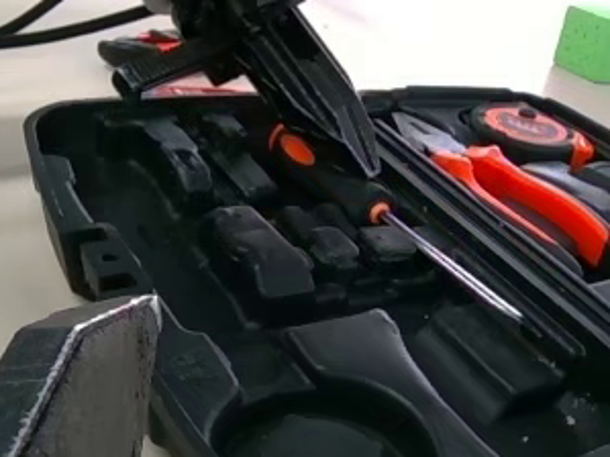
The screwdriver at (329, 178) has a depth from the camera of 322 millimetres.
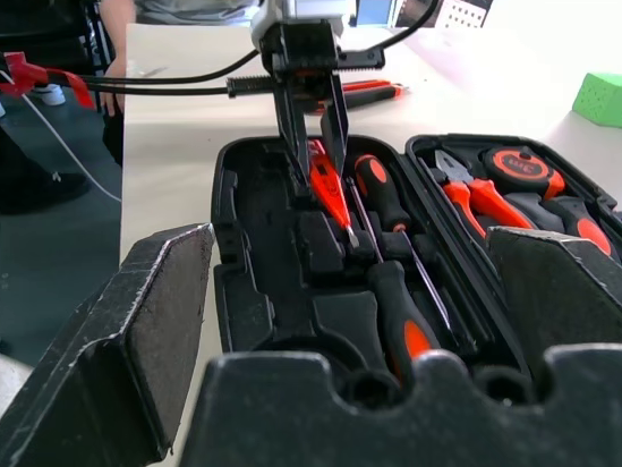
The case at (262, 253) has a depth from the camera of 284 millimetres.
